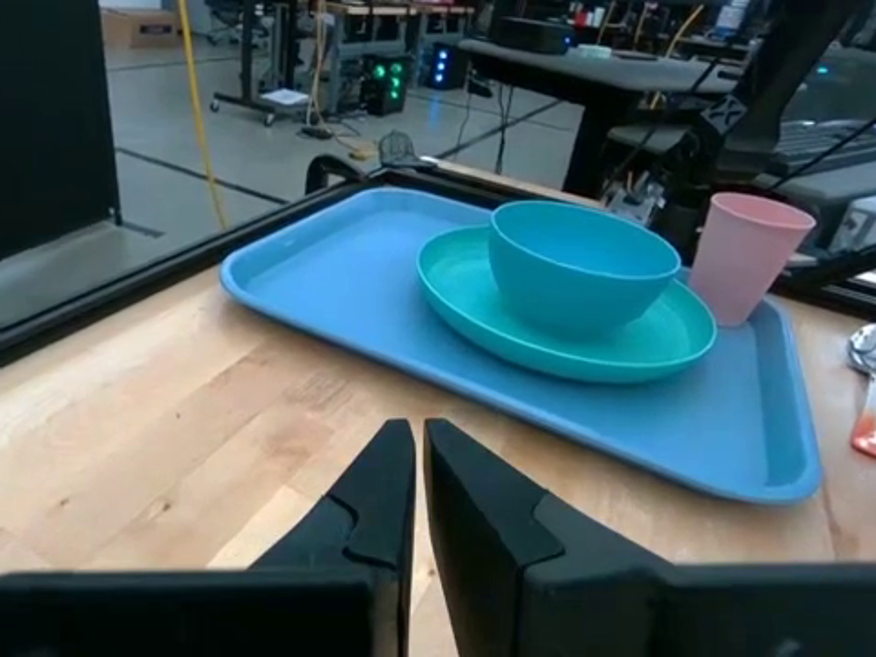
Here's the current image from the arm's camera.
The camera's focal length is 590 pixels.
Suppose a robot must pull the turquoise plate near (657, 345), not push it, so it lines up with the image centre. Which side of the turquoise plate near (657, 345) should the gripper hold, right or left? Left
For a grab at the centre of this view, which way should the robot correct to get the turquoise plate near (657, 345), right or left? Right
